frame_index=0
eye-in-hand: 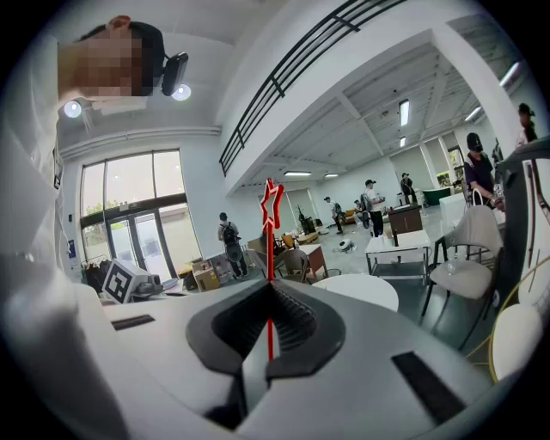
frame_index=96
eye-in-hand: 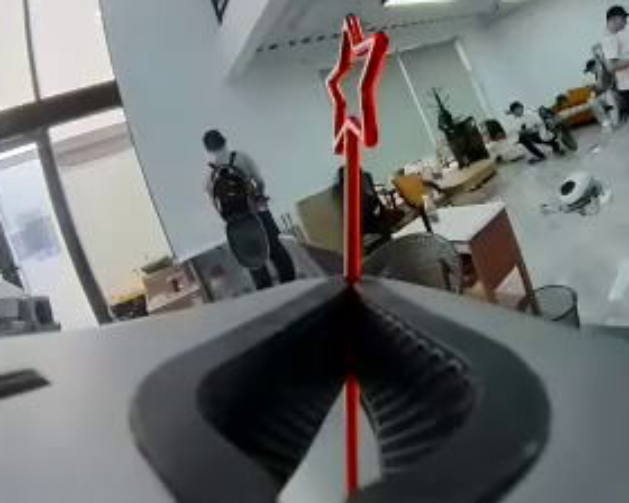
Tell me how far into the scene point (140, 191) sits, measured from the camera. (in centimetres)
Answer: 371
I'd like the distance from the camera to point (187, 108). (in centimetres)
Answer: 357
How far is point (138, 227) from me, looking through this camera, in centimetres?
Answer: 375
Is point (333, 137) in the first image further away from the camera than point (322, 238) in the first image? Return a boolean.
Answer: False
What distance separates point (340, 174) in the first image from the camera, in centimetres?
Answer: 576
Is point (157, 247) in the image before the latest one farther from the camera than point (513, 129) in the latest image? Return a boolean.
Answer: False
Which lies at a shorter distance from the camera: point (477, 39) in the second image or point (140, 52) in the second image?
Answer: point (140, 52) in the second image
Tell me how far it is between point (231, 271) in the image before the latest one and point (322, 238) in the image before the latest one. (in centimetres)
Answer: 385
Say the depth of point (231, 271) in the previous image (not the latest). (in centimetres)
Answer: 331
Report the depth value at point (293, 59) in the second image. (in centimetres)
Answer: 393
